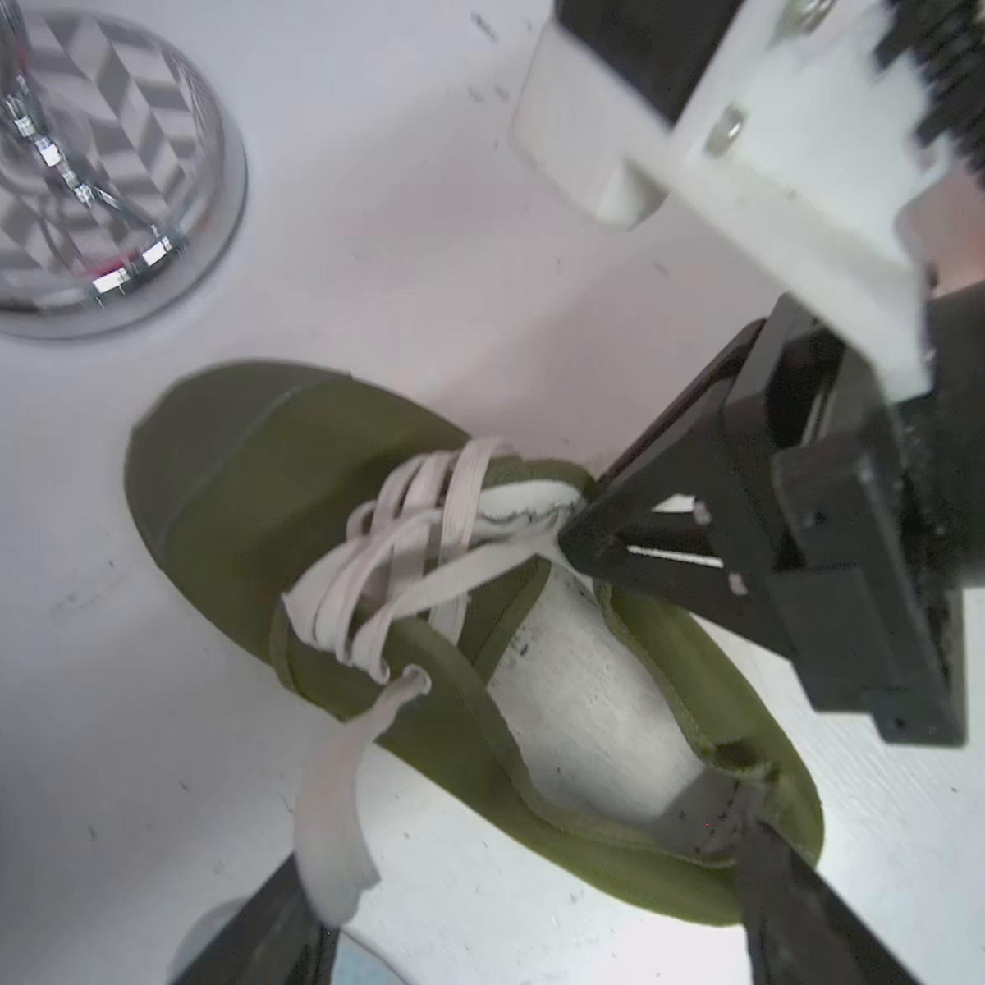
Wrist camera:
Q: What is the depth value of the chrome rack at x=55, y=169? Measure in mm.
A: 236 millimetres
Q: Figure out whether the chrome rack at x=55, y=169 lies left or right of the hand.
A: Left
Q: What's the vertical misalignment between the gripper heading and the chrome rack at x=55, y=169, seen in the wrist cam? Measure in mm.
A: 106 millimetres up
